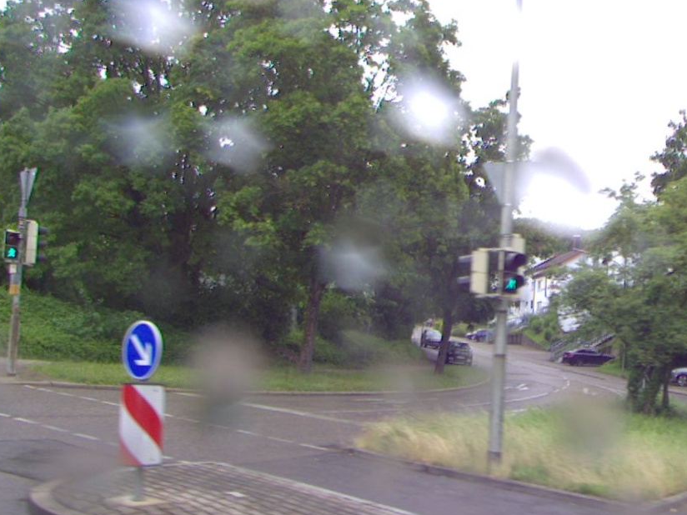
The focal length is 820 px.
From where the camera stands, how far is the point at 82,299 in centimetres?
2734

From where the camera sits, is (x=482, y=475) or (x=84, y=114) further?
(x=84, y=114)

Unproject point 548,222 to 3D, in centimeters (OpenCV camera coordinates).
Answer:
(968, -163, 3846)

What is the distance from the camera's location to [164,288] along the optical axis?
2891 centimetres

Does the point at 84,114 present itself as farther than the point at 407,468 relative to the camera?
Yes

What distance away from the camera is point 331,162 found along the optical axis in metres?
25.7

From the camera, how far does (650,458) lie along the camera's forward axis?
10.5 metres

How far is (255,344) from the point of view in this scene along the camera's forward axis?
3256 centimetres

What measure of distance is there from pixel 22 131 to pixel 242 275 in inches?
370

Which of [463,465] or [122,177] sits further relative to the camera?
[122,177]

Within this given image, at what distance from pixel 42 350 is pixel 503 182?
16.3 metres

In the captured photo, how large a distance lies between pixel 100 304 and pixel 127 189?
3894 millimetres

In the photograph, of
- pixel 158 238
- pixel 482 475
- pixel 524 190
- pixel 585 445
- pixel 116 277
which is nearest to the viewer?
pixel 482 475

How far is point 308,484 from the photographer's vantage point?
8.75 m

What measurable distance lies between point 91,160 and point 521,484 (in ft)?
63.0

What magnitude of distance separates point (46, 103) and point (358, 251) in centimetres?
1183

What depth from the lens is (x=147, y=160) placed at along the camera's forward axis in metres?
25.4

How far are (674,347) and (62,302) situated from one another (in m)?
17.8

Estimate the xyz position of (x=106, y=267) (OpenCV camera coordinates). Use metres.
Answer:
(-8.78, 0.48, 33.85)

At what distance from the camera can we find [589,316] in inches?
788

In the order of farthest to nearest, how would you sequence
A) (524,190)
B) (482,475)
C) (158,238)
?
(158,238) → (524,190) → (482,475)

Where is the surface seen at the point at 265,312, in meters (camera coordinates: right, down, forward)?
(-2.94, 2.14, 33.51)

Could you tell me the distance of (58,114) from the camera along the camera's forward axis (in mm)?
26080
